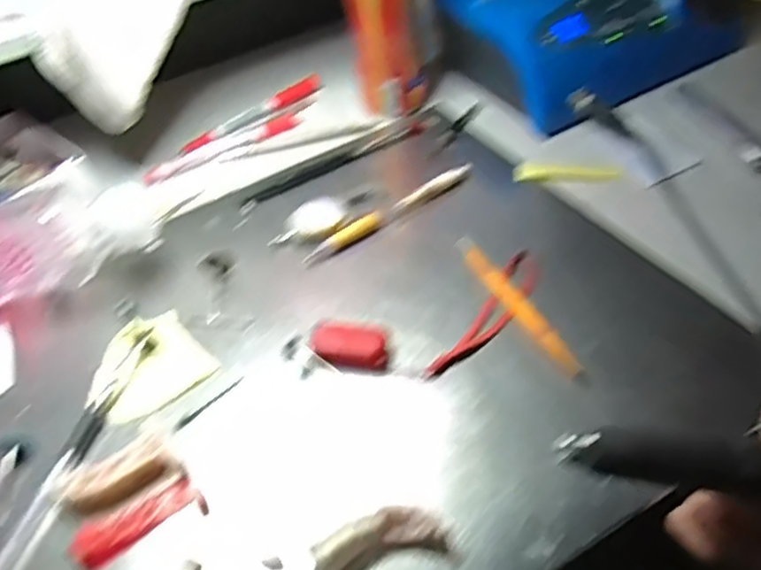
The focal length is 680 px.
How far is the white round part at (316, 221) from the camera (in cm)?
49.5
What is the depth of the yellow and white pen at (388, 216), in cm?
49.6
